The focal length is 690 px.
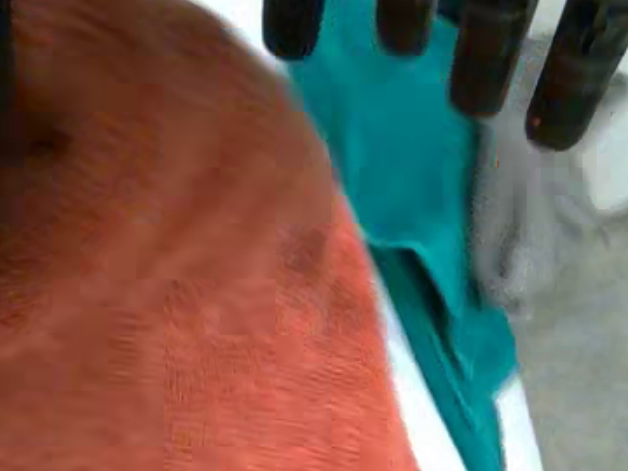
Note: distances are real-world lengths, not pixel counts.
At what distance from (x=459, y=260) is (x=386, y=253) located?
2.06 inches

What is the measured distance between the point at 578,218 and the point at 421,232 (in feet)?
1.124

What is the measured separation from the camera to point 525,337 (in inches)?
32.21

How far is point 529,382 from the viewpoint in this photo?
0.775m

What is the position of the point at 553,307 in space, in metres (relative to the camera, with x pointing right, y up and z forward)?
(0.281, -0.087, 0.823)

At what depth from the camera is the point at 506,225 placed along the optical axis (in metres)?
0.511

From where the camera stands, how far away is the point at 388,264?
0.449 meters

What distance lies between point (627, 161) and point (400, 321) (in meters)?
0.484

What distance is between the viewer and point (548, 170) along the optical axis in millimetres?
626

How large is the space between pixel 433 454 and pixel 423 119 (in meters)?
0.238

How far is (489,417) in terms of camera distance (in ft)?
1.588

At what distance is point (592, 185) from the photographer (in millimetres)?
825

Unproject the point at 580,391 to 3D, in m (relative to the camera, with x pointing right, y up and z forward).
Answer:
(0.284, -0.168, 0.740)

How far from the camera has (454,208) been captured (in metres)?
0.479

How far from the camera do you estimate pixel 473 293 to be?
498mm

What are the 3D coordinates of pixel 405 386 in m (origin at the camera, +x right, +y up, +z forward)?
(0.056, -0.093, 0.419)
